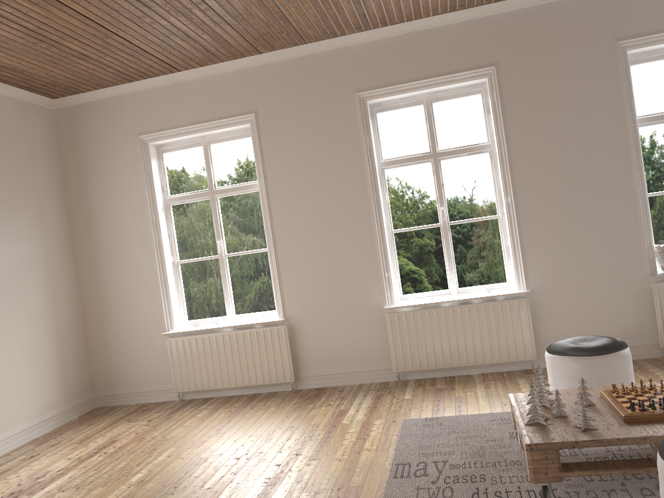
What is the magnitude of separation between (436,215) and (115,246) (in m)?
3.13

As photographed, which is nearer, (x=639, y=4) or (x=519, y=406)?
(x=519, y=406)

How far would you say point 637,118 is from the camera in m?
4.83

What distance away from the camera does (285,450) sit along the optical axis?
375cm

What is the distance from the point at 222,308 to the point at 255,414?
134cm

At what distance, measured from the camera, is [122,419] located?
5150 millimetres

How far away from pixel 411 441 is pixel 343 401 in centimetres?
120

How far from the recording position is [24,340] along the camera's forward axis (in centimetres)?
498

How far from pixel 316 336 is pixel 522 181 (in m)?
2.28

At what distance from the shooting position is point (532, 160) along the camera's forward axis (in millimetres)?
4847

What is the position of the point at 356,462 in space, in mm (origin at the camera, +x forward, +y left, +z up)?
(3370, -143, -1252)

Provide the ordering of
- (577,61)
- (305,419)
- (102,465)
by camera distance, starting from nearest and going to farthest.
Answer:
(102,465) → (305,419) → (577,61)

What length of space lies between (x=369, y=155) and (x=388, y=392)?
2069 millimetres

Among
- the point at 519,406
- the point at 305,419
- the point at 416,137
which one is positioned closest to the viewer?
the point at 519,406

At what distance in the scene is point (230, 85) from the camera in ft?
17.6

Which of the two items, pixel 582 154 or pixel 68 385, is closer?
pixel 582 154

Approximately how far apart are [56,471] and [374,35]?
4237mm

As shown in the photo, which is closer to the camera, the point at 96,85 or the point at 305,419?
the point at 305,419

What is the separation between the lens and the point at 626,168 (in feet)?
15.4

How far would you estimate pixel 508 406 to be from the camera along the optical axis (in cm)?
400

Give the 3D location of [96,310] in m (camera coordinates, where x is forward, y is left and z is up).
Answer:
(5.75, 2.35, -0.62)

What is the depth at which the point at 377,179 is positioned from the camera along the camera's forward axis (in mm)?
5158

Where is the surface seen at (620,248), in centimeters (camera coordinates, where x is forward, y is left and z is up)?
(473, -237, 1)
